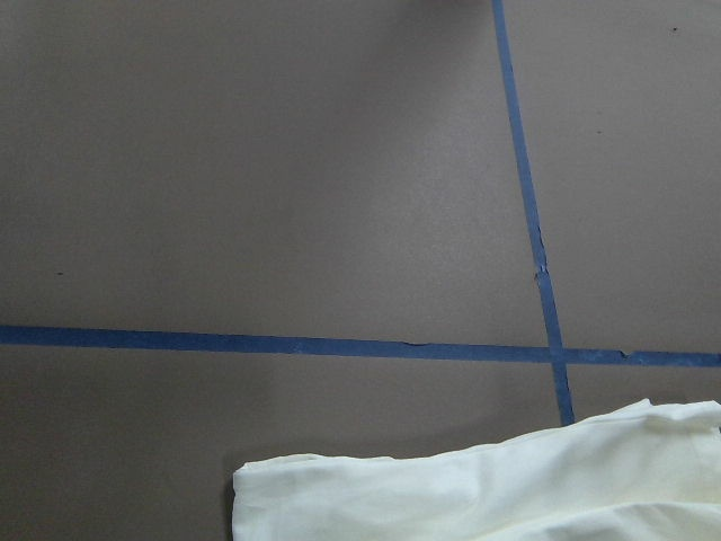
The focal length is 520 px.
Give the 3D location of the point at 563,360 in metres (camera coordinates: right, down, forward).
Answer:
(0.130, 0.056, 0.337)

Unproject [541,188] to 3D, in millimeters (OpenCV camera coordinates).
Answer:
(134, -63, 391)

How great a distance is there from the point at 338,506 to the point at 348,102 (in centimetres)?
27.1

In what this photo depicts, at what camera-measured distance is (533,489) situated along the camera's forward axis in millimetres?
297

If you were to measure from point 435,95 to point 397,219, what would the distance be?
118 mm

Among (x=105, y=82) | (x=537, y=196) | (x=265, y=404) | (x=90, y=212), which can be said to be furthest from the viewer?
(x=537, y=196)

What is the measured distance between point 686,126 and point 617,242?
0.505 feet

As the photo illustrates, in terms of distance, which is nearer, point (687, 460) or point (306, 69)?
point (687, 460)

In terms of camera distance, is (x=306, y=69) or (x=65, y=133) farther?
(x=306, y=69)

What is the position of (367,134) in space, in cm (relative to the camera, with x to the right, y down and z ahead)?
(0.5, -10.0, 37.6)

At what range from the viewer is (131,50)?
1.190 feet

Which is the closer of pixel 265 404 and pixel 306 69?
pixel 265 404

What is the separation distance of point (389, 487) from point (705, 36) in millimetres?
522

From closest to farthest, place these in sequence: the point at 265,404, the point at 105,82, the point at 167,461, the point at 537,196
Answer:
the point at 167,461
the point at 265,404
the point at 105,82
the point at 537,196

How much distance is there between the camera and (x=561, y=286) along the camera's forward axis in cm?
36.1

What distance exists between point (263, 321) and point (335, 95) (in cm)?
18.0

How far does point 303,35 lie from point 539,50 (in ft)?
0.666

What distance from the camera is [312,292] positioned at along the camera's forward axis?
321 mm

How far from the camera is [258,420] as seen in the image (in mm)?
285

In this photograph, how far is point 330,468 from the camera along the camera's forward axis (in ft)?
0.905

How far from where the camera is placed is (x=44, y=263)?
29.5cm

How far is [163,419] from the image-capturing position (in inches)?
10.85

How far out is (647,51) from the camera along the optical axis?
47.9 cm
